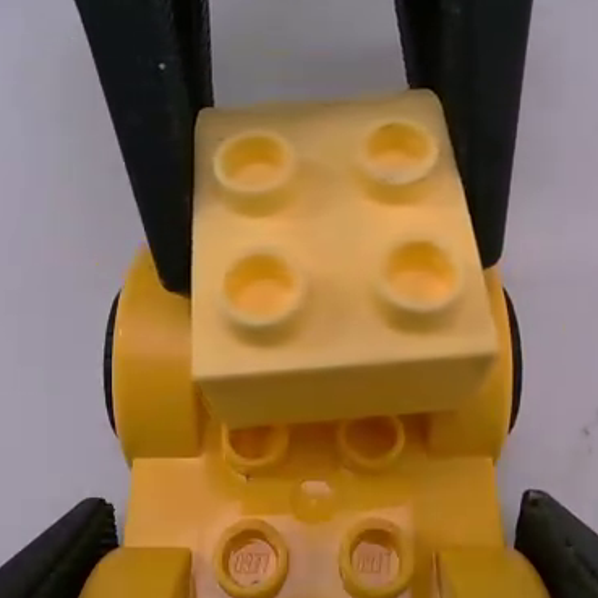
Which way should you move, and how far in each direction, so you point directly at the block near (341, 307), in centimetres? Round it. right by 0, then up by 4
